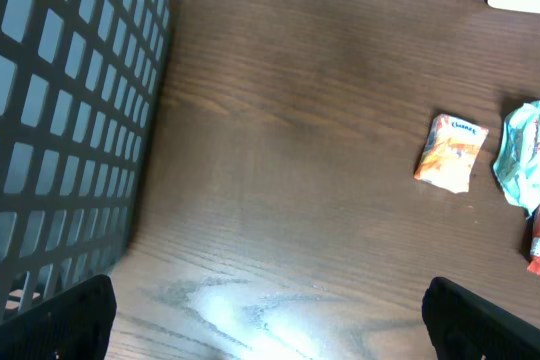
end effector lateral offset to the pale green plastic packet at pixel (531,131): Right by 10.9 inches.
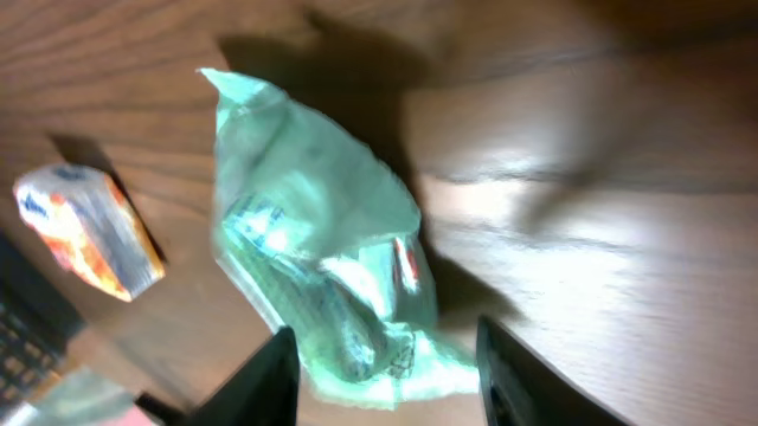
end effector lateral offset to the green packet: Left by 0.5 inches.
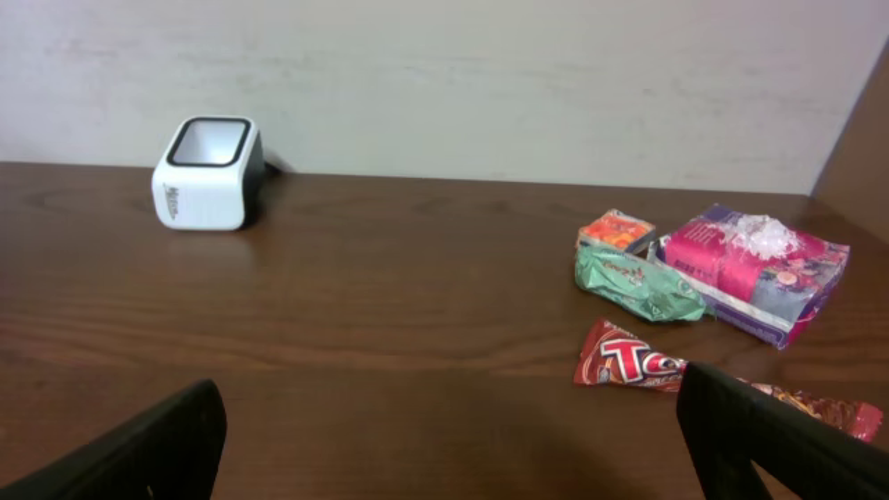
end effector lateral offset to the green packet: Right by 6.8 inches.
